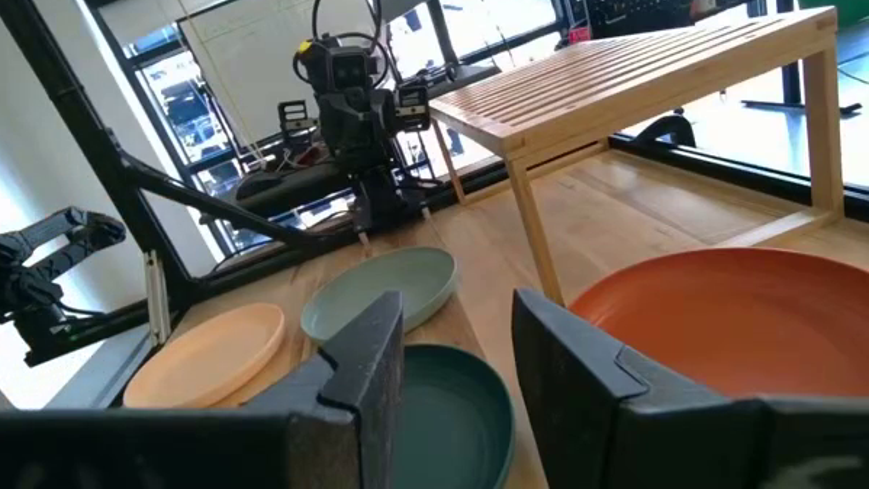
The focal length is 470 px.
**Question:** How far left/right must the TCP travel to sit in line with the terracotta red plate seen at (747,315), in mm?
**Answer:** right by 214

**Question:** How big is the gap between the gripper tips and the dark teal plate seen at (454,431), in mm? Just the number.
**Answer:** 237

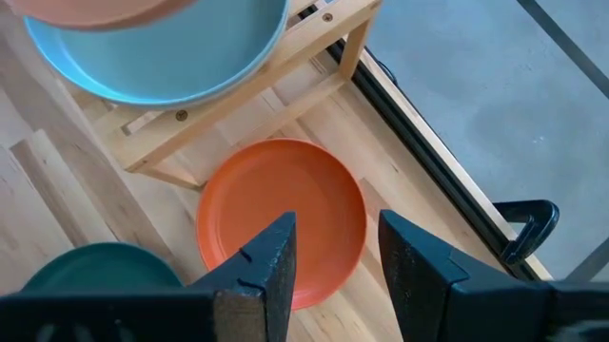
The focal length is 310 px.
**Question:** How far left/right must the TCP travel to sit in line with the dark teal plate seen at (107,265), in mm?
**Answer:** left by 246

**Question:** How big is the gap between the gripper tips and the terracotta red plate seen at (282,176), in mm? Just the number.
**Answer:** 280

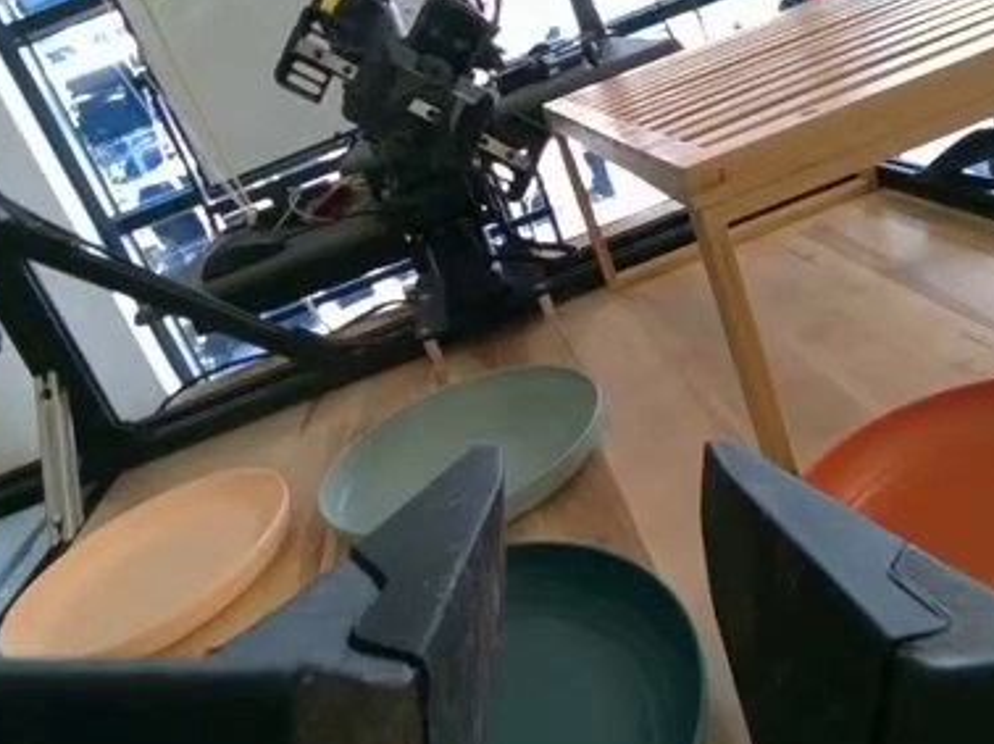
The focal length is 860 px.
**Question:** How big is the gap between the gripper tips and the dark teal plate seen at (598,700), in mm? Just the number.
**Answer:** 238

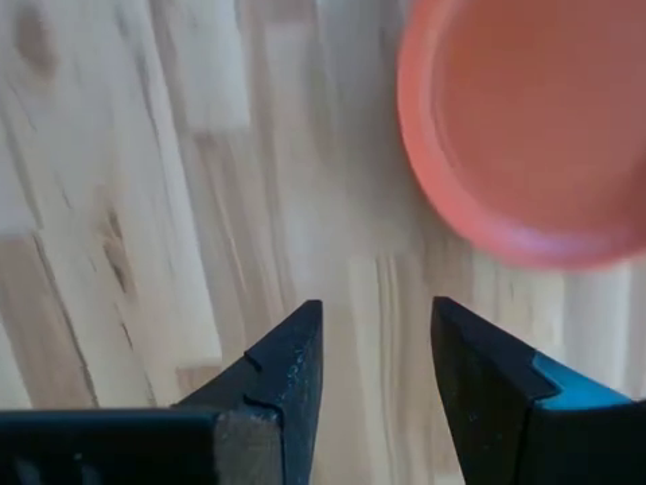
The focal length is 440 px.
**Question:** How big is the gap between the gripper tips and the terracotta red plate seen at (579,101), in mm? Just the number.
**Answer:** 203

